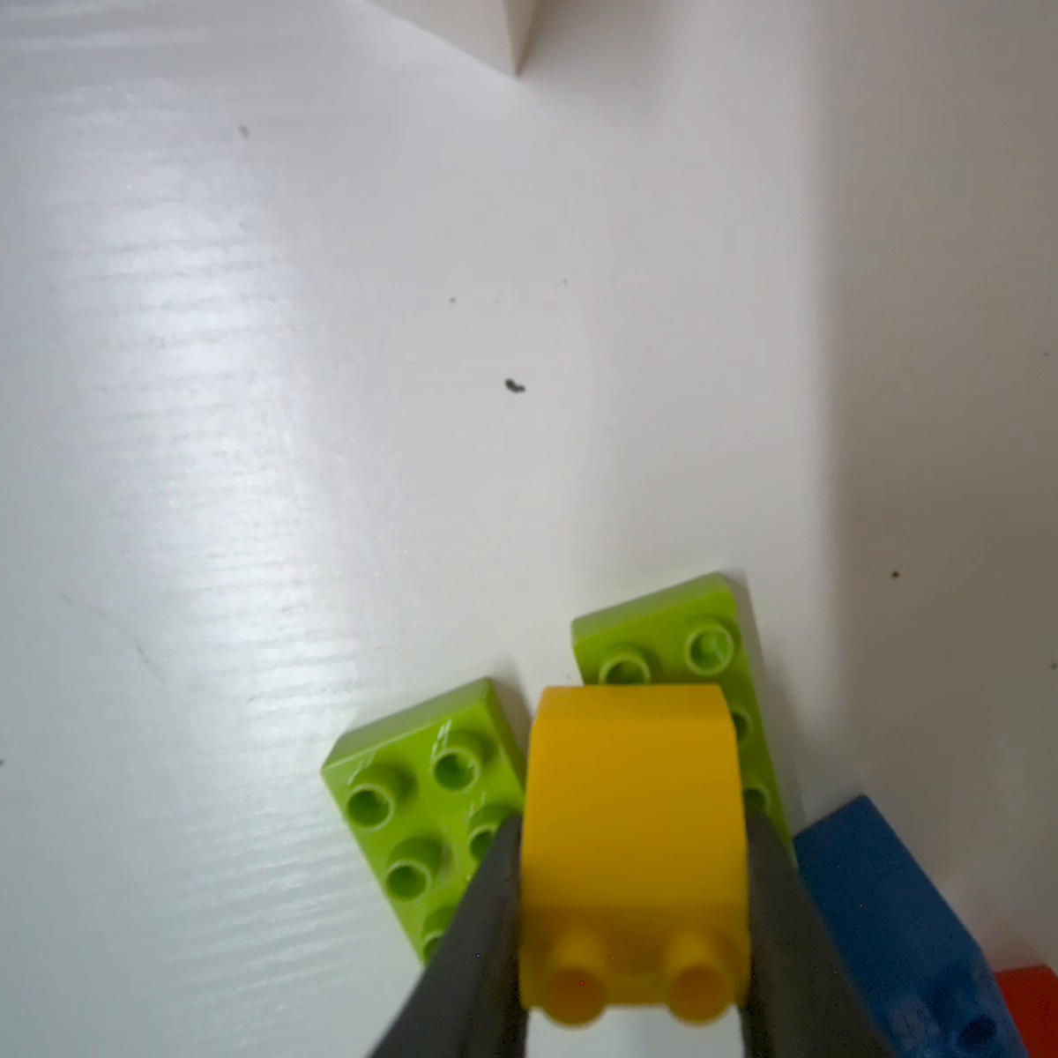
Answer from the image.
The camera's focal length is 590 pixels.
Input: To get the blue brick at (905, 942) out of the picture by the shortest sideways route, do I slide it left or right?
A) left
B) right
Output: B
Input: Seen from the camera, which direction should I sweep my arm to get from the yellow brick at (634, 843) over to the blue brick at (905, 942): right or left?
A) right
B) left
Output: A
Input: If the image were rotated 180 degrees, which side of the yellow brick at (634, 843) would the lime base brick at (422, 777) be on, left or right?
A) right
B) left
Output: A
